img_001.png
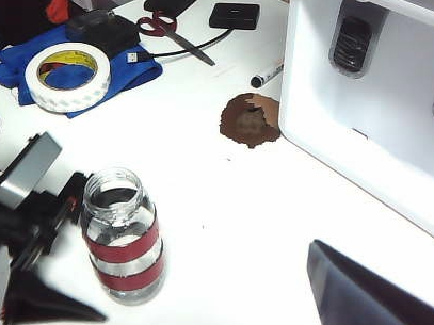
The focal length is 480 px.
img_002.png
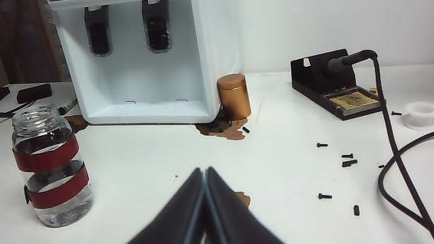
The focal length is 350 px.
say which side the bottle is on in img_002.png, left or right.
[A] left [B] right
[A]
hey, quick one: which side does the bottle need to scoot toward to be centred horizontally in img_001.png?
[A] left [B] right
[B]
